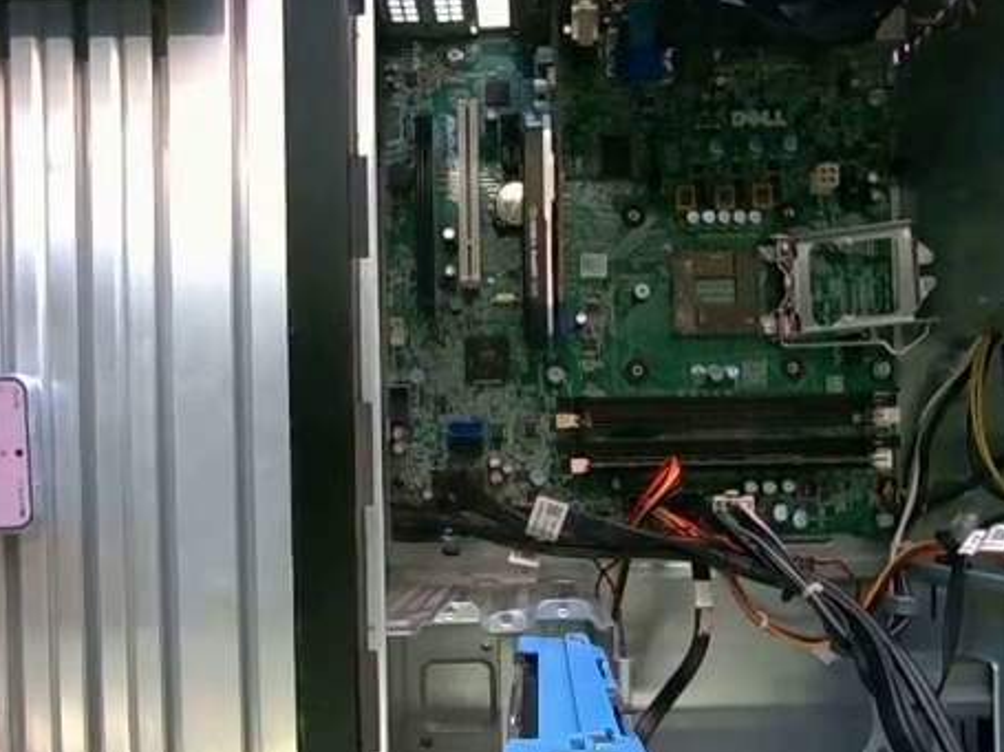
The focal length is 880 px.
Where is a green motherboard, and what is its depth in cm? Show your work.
Location: (652, 358)
Opposite edges: (632, 495), (642, 85)
Size in pixels = sqrt((642 - 632)^2 + (495 - 85)^2) = 410 px
True size: about 19.7 cm
Distance from the camera = focal length * true size / size in pixels = 880 * 19.7 / 410 = 42.3 cm
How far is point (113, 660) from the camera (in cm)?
43.9
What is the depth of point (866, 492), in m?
0.420
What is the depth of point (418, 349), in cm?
41.9
